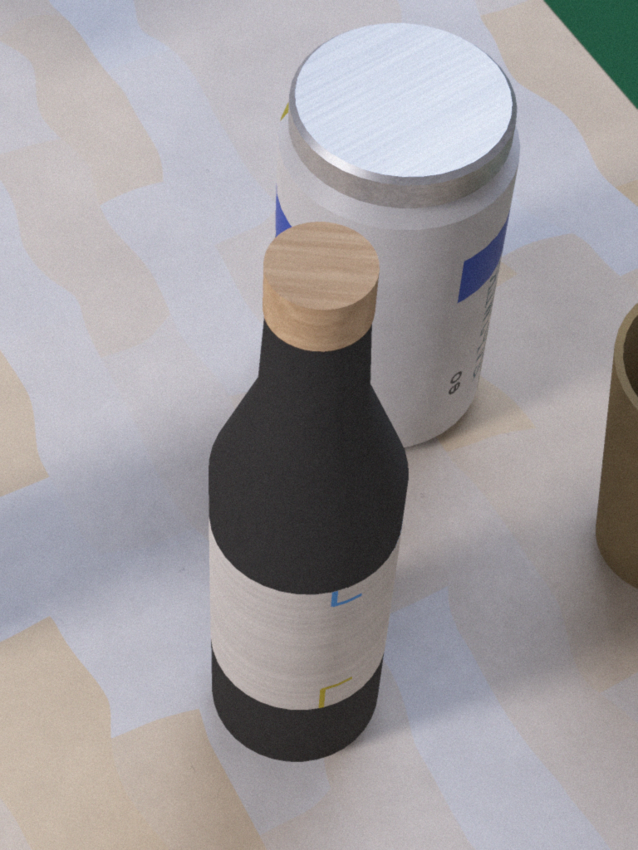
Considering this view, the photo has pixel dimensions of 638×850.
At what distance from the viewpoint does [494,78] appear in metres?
0.63

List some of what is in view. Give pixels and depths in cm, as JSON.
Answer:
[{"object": "jar", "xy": [417, 193], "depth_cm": 60.2}]

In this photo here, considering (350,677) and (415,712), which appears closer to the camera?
(350,677)

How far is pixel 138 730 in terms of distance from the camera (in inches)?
25.48

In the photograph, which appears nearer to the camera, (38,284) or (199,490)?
(199,490)

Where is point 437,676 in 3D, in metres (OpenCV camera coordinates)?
(0.043, 0.091, 0.664)

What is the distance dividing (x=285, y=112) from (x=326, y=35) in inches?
9.16

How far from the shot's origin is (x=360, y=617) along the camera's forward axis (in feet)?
1.88

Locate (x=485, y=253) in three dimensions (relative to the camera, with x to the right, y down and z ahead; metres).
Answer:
(0.058, -0.060, 0.643)

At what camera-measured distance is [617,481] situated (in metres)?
0.65

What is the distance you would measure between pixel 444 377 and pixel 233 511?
0.18 meters

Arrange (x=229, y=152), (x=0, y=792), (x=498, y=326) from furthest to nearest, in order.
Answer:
(x=229, y=152)
(x=498, y=326)
(x=0, y=792)

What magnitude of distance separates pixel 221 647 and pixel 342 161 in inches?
6.50

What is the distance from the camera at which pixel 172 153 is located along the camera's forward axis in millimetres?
812

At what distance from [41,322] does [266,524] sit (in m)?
0.26

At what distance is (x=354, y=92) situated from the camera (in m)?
0.62

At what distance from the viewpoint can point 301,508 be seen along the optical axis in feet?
1.71

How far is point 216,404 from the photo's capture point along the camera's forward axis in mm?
732
